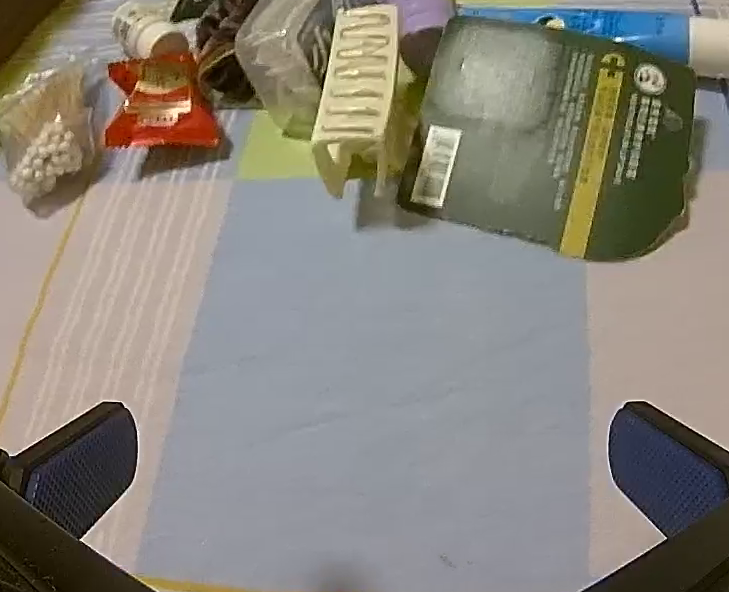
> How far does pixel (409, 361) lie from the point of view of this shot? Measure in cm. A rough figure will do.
27 cm
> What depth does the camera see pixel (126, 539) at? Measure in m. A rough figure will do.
0.24 m
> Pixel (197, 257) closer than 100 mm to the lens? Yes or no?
No
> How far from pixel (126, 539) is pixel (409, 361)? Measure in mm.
120 mm
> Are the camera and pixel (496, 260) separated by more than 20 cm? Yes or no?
Yes
